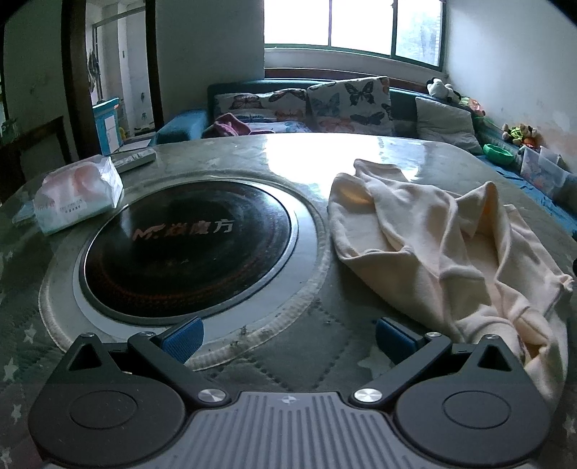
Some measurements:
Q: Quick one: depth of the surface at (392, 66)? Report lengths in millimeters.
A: 2039 mm
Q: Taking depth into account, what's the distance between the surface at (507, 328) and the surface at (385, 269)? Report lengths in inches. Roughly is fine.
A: 4 in
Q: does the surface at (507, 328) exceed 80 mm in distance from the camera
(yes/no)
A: yes
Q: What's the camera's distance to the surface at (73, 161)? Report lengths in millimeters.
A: 1595 mm
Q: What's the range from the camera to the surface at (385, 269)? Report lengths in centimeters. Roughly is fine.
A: 18 cm
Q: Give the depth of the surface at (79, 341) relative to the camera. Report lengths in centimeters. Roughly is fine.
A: 7 cm
